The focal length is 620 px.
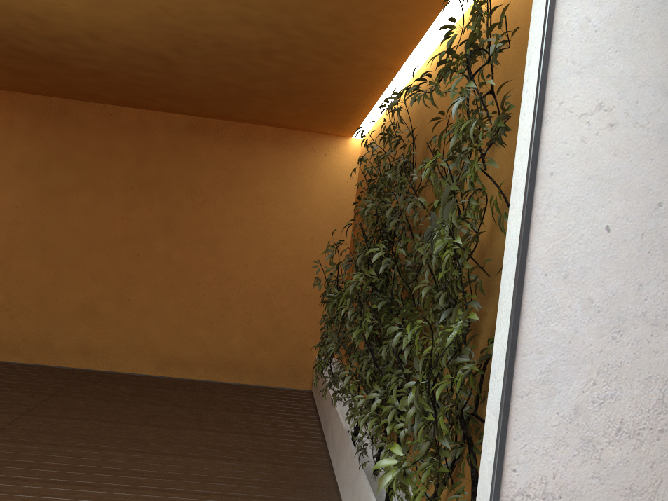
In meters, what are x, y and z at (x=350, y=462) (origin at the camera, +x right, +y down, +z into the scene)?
(0.11, 1.33, 3.91)

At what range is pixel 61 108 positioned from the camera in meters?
6.99

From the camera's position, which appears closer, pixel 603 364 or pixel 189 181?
pixel 603 364

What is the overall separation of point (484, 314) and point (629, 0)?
131 cm

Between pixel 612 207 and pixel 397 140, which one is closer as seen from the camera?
pixel 612 207

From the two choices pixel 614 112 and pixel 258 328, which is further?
pixel 258 328

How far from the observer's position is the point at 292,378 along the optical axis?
725 cm

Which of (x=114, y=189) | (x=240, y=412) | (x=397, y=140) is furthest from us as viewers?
(x=114, y=189)

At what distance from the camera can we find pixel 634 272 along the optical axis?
64.2 inches

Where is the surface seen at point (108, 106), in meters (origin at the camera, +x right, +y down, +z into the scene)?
(-2.56, -1.64, 7.04)

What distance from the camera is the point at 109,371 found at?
7049 mm

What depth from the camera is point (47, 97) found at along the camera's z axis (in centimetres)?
697

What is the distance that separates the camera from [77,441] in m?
4.59

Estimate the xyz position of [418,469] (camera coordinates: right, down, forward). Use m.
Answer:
(0.29, 0.74, 2.10)

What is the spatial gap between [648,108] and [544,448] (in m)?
0.93

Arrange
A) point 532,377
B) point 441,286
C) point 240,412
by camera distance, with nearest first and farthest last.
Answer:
1. point 532,377
2. point 441,286
3. point 240,412

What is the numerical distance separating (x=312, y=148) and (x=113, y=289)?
110 inches

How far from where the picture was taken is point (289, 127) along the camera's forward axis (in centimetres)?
716

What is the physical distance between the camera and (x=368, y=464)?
4.08m

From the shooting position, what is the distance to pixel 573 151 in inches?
63.6

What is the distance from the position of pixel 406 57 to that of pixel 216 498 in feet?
10.3

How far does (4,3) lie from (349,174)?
13.3 ft

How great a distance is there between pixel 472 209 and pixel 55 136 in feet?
20.3
